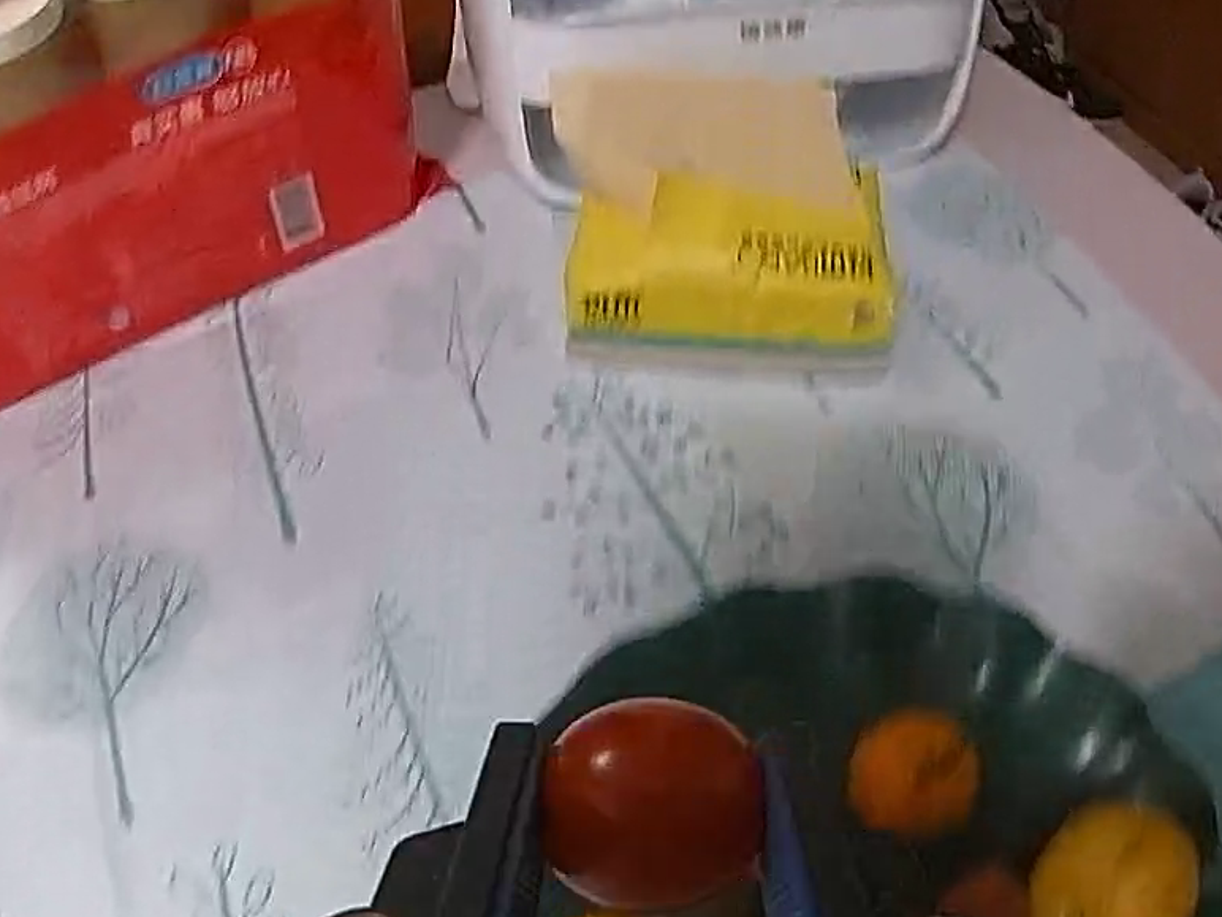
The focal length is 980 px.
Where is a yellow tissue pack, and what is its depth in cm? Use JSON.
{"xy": [733, 225], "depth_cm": 37.1}
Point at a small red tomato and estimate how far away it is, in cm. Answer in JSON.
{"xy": [654, 791], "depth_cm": 10.5}
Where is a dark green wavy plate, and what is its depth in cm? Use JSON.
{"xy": [803, 669], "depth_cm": 30.9}
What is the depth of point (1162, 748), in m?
0.28
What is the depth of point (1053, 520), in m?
0.36
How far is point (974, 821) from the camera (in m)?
0.28
